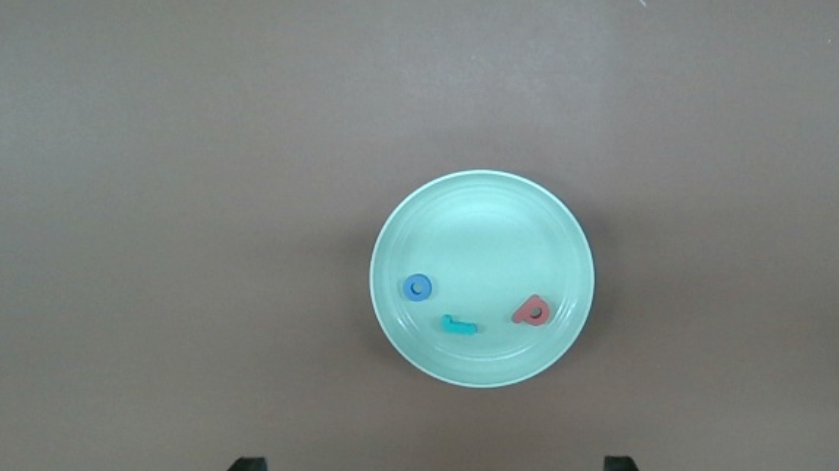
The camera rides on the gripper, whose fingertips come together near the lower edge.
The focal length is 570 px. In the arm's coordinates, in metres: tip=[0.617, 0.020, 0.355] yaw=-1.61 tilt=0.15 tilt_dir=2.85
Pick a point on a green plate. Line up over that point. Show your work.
Green plate: at (492, 242)
Where the gripper would land: (475, 233)
Offset right in the picture ≈ 0.015 m
Offset up in the picture ≈ -0.007 m
Picture right, in the arm's axes = (cos(yaw), sin(yaw)) = (cos(-1.61), sin(-1.61)) = (-0.039, -0.999)
Picture up, in the arm's axes = (-sin(yaw), cos(yaw)) = (0.999, -0.039)
Move = offset right · picture right + offset up · picture up = 0.015 · (-0.039, -0.999) + (-0.007) · (0.999, -0.039) = (-0.008, -0.015) m
New position = tip + move = (0.617, 0.020) + (-0.008, -0.015) = (0.609, 0.005) m
Length of the move = √((-0.008)² + (-0.015)²) = 0.017 m
Already lined up (within 0.02 m)? 0.017 < 0.02, so yes
